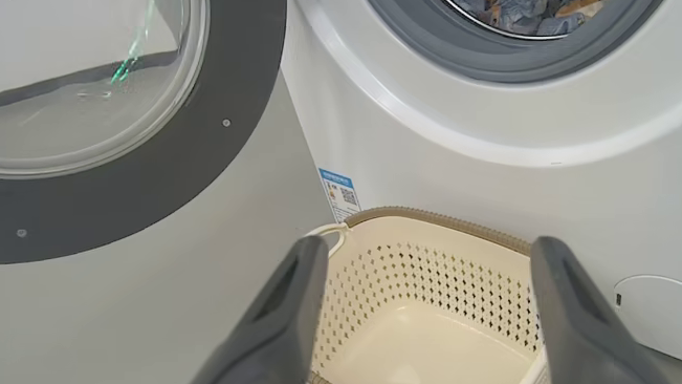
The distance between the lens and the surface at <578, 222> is 448 mm.
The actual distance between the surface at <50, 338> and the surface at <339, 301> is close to 446 mm.
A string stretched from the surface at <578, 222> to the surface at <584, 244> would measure 25 mm.
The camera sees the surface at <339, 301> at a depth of 590 mm.
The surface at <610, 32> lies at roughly 345 mm from the camera.
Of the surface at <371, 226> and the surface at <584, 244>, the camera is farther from the surface at <371, 226>.
